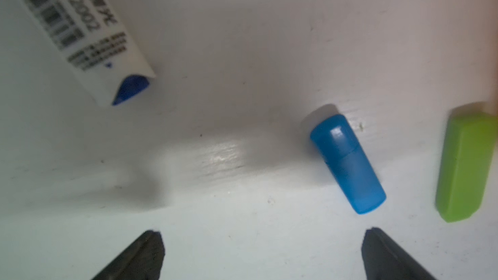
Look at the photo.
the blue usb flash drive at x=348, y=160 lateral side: Right.
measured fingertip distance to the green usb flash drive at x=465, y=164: 9.7 centimeters.
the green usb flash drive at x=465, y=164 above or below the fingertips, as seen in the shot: Above.
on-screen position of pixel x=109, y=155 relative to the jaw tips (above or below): Above.
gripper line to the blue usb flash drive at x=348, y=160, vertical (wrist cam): Up: 2.6 centimeters.
